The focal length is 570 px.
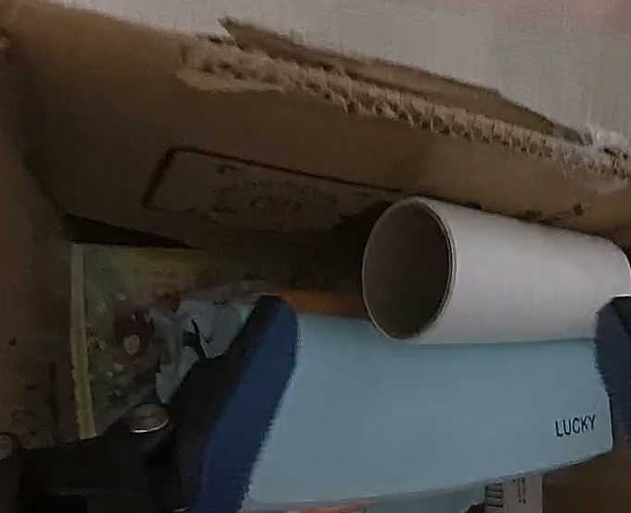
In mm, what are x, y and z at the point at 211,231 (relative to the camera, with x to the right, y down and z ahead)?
(-39, -8, 208)

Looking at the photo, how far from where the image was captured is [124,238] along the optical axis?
0.25 meters

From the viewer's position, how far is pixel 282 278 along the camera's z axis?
249mm

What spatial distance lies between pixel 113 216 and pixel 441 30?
25.6 cm

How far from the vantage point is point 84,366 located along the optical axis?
236mm

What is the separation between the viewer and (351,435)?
155mm

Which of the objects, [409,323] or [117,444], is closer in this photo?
[117,444]

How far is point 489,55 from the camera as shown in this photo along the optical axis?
1.159 feet

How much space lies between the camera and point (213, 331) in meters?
0.21

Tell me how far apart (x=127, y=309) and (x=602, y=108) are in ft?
0.97

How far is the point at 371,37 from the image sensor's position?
0.33m

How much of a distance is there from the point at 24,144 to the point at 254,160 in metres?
0.06

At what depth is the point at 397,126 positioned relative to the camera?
0.12 meters

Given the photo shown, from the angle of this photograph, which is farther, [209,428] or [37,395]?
[37,395]

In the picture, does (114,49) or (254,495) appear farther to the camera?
(254,495)

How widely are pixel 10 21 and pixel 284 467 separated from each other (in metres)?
0.12

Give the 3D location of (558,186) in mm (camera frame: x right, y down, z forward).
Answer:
(73, -20, 158)

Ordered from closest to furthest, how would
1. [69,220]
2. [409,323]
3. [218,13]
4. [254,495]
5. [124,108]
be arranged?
[124,108] < [254,495] < [409,323] < [69,220] < [218,13]

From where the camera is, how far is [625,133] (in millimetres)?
302

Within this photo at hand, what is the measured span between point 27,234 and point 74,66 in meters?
0.06

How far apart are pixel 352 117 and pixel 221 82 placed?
0.099 ft

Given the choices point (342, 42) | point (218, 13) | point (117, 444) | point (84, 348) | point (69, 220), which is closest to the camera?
point (117, 444)

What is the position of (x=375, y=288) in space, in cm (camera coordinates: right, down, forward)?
(1.8, 1.0, 17.0)
